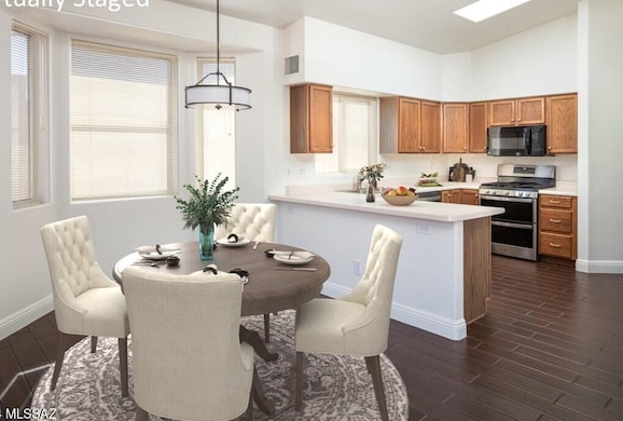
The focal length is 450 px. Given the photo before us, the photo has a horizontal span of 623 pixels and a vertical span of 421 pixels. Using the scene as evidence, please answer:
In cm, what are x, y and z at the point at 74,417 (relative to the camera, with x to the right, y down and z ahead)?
(-122, 106, 229)

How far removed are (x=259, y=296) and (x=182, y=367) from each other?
0.47 metres

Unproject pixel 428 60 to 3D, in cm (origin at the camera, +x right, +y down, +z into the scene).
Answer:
(167, -214, 636)

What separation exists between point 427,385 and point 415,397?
0.55 feet

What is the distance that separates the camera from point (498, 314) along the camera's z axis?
12.6 feet

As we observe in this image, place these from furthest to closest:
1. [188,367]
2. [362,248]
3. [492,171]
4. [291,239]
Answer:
[492,171]
[291,239]
[362,248]
[188,367]

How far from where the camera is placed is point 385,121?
622 cm

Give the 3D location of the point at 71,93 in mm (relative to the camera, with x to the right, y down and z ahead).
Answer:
(-2193, -1069, 4022)

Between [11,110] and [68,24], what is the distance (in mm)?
916

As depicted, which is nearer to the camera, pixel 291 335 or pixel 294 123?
pixel 291 335

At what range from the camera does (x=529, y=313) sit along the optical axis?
387 centimetres

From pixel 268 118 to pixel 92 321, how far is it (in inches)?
116

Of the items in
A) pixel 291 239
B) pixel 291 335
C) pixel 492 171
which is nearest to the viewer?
pixel 291 335

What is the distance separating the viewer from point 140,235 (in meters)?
4.43

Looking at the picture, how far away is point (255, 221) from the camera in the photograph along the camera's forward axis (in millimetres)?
3691

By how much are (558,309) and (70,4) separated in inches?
190

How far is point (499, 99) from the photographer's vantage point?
20.9ft

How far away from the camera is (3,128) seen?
10.7 ft

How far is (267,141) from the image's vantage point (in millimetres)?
4843

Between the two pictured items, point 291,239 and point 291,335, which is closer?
point 291,335

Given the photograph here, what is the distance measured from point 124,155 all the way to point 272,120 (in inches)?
61.8

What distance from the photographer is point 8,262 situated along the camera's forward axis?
133 inches

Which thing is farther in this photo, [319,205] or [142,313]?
[319,205]
